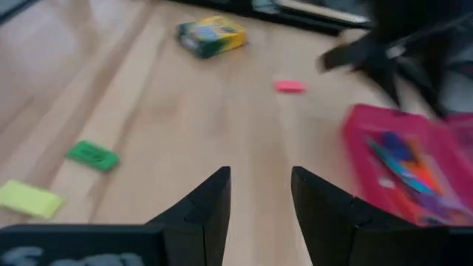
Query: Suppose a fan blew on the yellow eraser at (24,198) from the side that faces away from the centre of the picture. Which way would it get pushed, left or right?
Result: Right
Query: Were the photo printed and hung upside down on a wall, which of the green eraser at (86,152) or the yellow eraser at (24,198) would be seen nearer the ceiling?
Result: The yellow eraser
